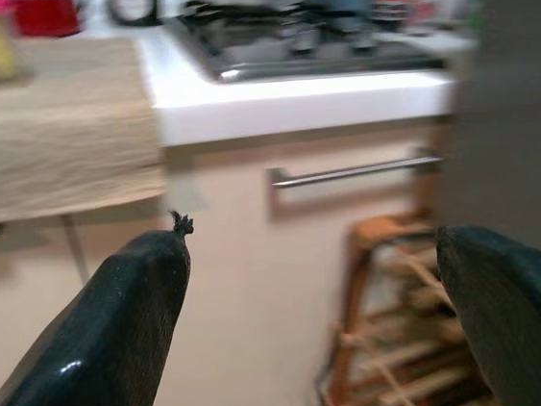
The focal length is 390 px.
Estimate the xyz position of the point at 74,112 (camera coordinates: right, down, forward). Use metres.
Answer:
(-0.152, -0.071, 0.307)

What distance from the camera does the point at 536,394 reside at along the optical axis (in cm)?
6.5

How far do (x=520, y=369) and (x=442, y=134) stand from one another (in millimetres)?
424

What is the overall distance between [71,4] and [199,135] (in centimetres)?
42.7

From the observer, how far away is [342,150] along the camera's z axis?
41.4 cm

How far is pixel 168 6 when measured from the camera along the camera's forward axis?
762mm

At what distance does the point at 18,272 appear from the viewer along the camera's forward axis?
36.9 cm

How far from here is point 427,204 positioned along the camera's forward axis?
497 mm

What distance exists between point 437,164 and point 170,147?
29.3 cm

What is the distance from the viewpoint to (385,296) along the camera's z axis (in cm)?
53.3

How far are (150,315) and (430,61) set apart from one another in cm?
45.9

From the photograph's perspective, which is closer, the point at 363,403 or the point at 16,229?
the point at 16,229

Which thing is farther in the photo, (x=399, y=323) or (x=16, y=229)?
(x=399, y=323)

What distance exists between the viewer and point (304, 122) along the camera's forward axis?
371mm

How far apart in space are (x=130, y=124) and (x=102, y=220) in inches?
4.24

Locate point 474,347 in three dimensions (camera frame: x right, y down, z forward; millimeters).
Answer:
(45, 32, 84)

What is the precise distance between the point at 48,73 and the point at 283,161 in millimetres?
259

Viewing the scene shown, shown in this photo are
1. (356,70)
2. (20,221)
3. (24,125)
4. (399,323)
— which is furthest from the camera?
(399,323)

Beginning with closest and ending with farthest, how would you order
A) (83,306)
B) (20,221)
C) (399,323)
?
(83,306), (20,221), (399,323)

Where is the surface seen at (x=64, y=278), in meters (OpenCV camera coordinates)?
(-0.200, 0.073, 0.387)

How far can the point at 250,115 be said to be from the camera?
35.1 centimetres

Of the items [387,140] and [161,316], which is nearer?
[161,316]

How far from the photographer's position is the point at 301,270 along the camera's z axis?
48.7 cm
